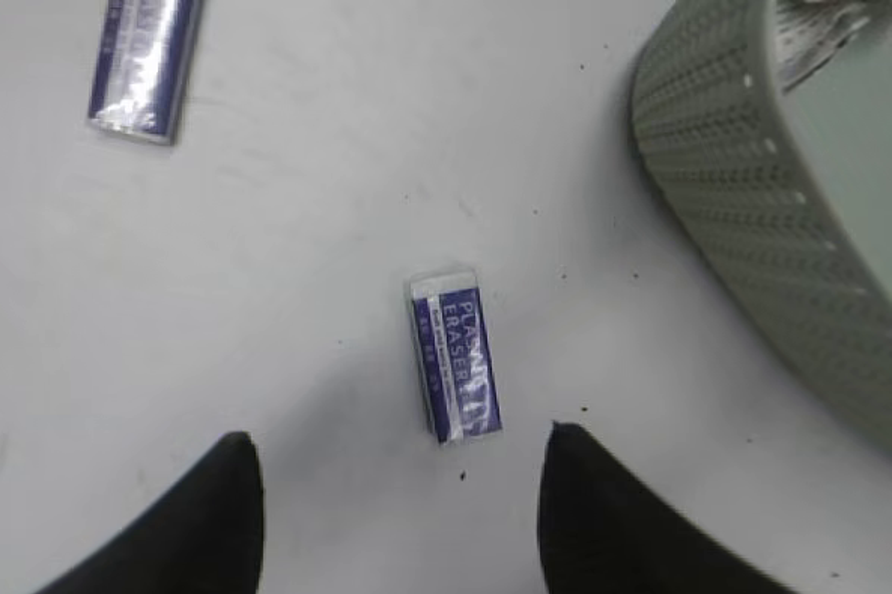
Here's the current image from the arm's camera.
**whats the distance gripper tips -> the blue-and-white eraser at pixel (x=446, y=301)**
Around 0.10m

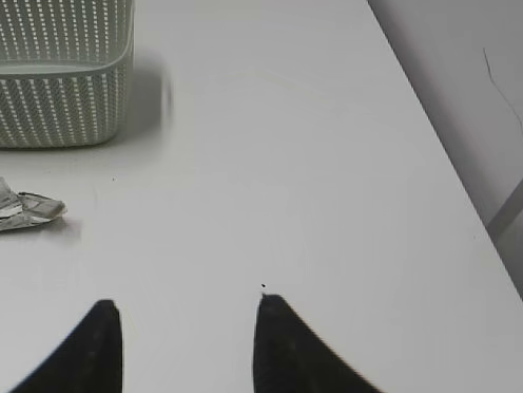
**whats the distance gripper tips -> the basket at pixel (x=52, y=89)**
Around 0.33m

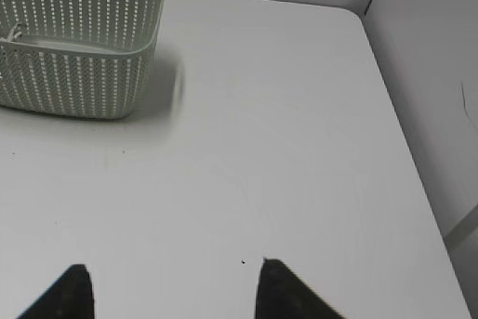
**whats the distance gripper tips -> the basket at pixel (x=72, y=57)**
Around 0.33m

